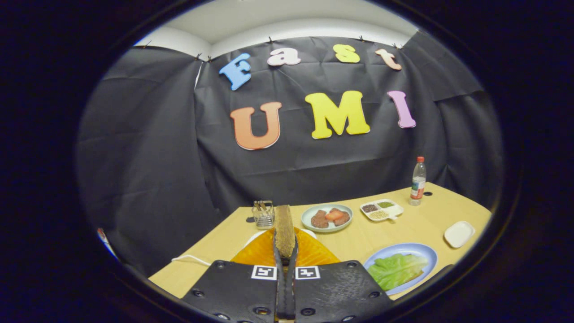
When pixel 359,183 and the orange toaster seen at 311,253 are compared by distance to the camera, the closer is the orange toaster seen at 311,253.
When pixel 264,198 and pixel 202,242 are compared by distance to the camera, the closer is pixel 202,242.
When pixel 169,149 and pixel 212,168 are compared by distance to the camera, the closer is pixel 169,149.
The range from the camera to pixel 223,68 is 74.7 cm.
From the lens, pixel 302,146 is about 81.9 cm away.
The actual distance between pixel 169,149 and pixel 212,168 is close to 33.8 cm.
